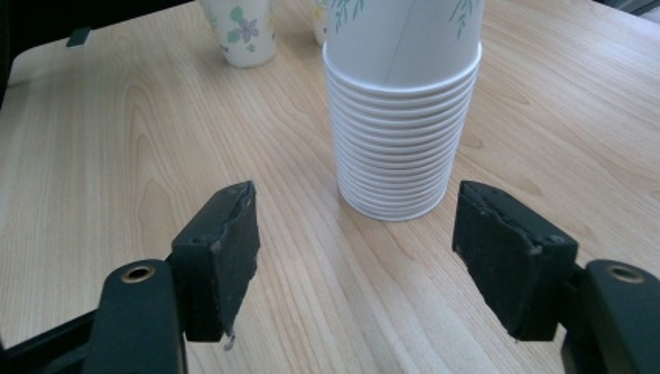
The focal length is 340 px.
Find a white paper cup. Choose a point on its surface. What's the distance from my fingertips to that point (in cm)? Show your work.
Where the fingertips would meet: pixel (355, 206), depth ≈ 11.2 cm
White paper cup: pixel (238, 17), depth ≈ 29.7 cm
Forward = object depth - fingertip depth = 29.7 - 11.2 = 18.5 cm
Right of the fingertips ≈ -8.8 cm
Down from the fingertips ≈ -15.5 cm
Straight-line distance = √(forward² + right² + down²) = √(18.5² + (-8.8)² + (-15.5)²) = 25.7 cm
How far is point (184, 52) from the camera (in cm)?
37.3
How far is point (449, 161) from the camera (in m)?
0.185
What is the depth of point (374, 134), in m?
0.158
